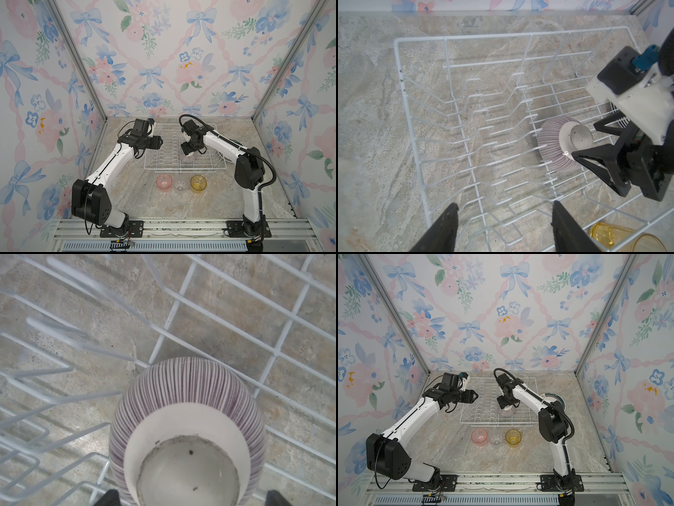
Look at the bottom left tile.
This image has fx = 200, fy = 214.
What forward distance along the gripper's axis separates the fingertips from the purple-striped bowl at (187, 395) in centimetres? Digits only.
3.2
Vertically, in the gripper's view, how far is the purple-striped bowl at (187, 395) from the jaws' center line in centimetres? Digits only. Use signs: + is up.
3.6
